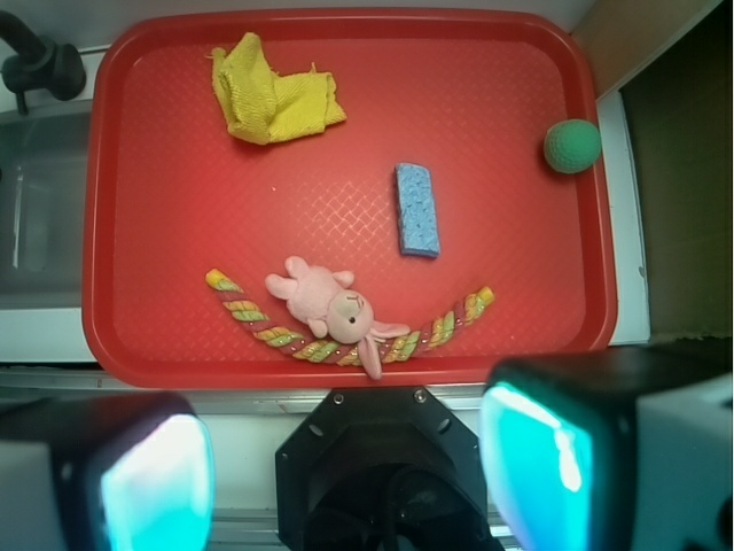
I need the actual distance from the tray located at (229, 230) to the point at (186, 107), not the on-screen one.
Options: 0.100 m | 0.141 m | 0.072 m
0.100 m
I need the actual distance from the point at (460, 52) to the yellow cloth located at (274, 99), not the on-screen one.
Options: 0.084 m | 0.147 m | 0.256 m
0.147 m
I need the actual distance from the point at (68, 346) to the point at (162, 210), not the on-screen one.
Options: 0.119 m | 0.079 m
0.119 m
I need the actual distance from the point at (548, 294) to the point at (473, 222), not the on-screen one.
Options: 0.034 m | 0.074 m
0.074 m
